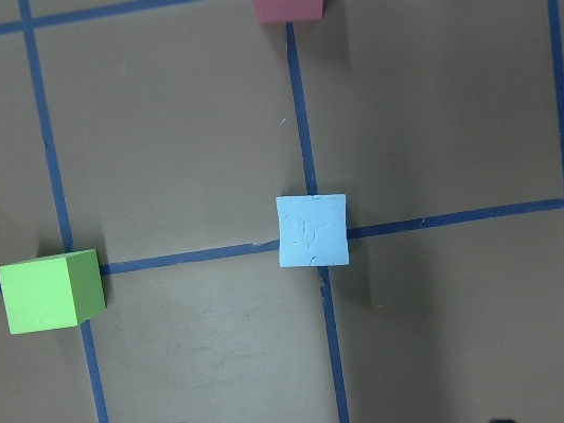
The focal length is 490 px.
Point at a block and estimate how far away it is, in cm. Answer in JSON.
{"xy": [50, 292], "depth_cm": 42.1}
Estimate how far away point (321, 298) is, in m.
0.469
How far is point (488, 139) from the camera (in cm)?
44.7
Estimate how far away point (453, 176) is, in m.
0.452
